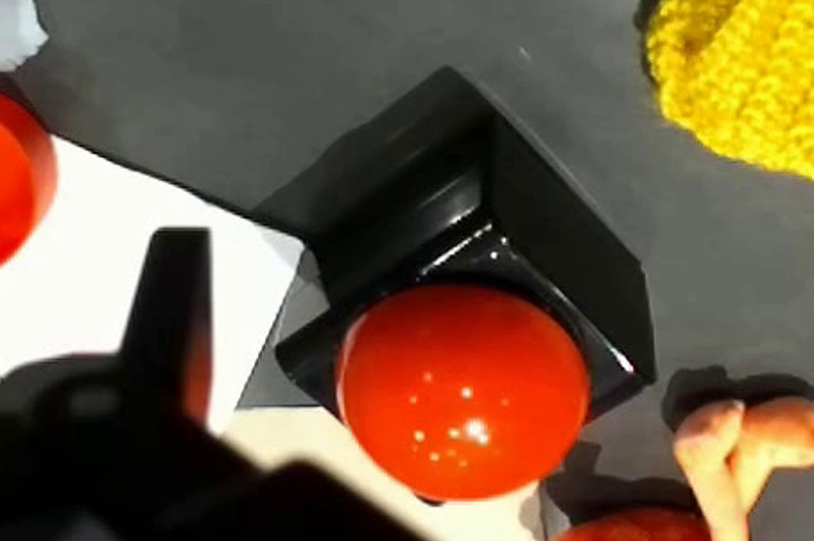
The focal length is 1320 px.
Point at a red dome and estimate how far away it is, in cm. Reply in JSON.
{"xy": [461, 364], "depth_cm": 43.3}
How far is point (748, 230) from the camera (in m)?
0.515
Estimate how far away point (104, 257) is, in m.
0.562
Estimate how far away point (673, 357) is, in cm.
55.0
